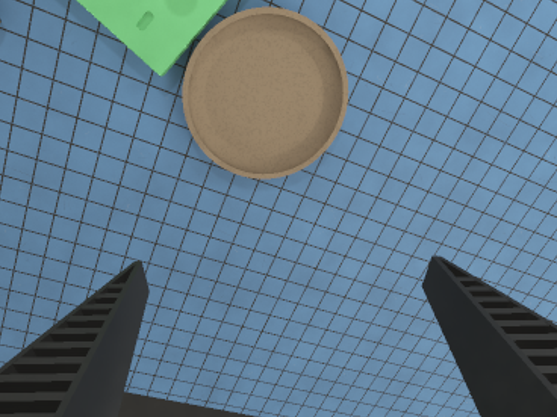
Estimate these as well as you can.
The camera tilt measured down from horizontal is 64°.
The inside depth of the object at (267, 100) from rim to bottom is 1.4 centimetres.
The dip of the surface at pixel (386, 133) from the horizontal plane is 0°.
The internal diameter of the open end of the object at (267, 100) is 13.7 centimetres.
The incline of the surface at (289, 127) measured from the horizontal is 0°.
